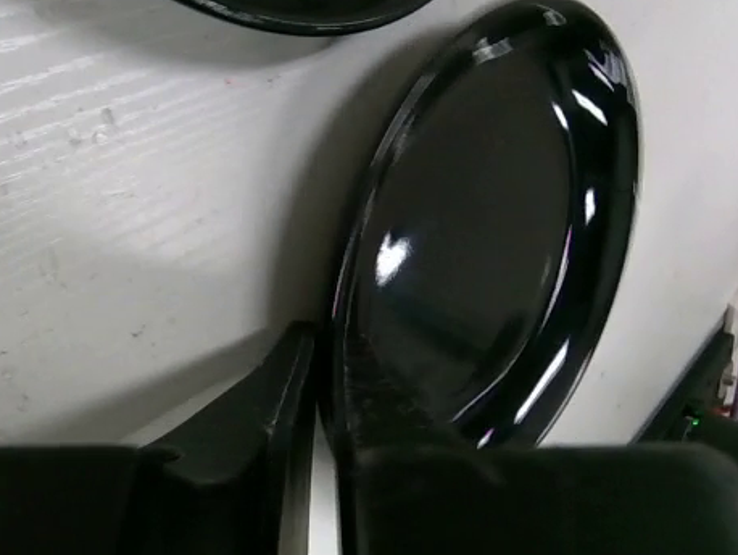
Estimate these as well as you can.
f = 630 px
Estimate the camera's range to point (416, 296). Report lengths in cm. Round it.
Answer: I'd estimate 17 cm.
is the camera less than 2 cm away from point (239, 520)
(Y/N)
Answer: N
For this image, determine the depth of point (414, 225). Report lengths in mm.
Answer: 161 mm or so.
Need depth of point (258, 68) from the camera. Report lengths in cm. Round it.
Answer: It's 12 cm away.
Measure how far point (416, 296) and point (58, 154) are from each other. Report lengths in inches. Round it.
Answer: Roughly 4 in in a straight line.
